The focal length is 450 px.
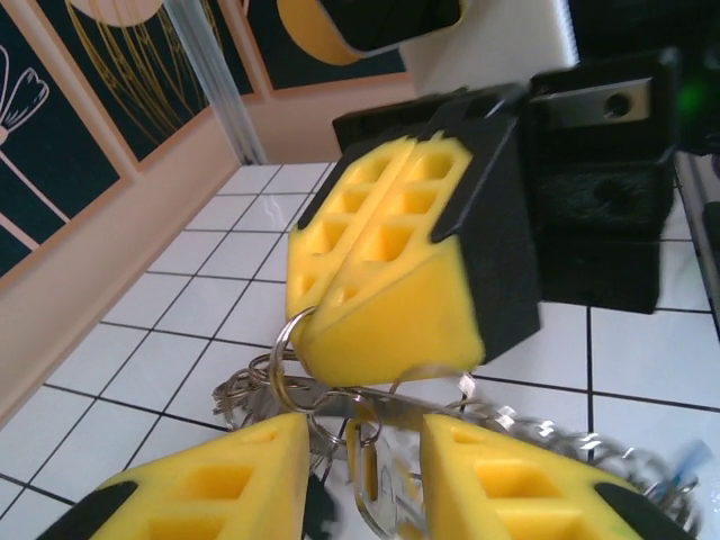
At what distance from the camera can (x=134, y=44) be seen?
0.69 m

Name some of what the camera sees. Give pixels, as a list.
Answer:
- thin metal keyring (290, 339)
- silvery key (390, 478)

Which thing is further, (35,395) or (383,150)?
(35,395)

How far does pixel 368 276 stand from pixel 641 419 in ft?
1.15

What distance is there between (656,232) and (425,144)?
0.210 ft

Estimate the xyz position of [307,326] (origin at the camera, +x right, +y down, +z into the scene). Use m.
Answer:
(-0.011, 0.012, 0.095)

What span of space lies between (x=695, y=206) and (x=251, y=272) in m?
0.54

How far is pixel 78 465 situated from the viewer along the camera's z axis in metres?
0.44

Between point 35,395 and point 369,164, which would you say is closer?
point 369,164

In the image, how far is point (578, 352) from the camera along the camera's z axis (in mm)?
397

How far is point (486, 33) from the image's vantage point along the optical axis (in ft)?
0.41

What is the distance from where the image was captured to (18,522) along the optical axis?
410 mm

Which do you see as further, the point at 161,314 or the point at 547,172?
the point at 161,314

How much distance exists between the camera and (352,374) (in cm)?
9.6

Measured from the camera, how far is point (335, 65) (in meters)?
0.75

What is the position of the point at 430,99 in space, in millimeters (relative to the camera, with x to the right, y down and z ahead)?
(22, -53, 135)

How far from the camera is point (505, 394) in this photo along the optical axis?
0.39 meters

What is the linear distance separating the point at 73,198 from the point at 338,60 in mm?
459
